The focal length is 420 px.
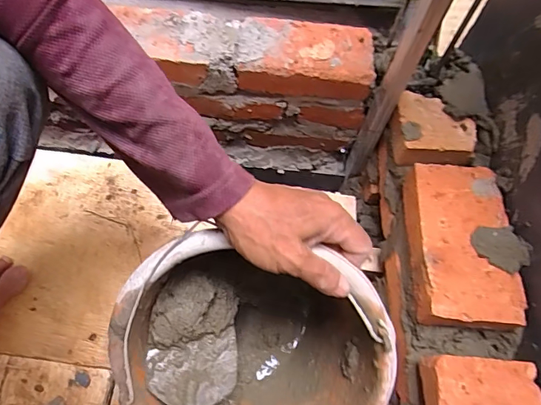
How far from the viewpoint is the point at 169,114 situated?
281 mm

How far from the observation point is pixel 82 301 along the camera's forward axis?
533 mm

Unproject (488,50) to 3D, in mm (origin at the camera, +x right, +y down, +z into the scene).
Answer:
(283, -199, 569)

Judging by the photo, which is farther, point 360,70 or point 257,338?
point 360,70

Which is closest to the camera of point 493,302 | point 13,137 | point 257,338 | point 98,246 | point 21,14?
point 21,14

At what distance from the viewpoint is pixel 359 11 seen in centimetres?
67.5

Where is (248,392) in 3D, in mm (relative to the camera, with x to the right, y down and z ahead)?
(-26, 214, 465)

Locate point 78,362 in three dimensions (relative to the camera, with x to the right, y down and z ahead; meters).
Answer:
(-0.241, 0.201, 0.503)

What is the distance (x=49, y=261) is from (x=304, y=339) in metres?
0.357

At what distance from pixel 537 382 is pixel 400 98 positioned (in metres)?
0.360

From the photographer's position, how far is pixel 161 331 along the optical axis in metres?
0.387

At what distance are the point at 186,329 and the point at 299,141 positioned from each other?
16.17 inches

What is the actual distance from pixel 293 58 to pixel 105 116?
355 mm

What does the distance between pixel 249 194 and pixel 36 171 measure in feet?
1.500

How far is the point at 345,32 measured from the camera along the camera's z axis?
2.016 feet

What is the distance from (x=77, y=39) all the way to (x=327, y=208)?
0.208m

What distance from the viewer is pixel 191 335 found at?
15.57 inches

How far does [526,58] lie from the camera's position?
20.26 inches

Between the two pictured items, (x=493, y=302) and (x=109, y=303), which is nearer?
(x=493, y=302)

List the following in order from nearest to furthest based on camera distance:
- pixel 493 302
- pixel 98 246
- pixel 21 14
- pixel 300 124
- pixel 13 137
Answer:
pixel 21 14 → pixel 13 137 → pixel 493 302 → pixel 98 246 → pixel 300 124

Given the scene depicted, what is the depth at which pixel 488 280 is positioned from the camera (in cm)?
46.7

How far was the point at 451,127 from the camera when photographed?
560 millimetres

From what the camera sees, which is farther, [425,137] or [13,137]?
[425,137]
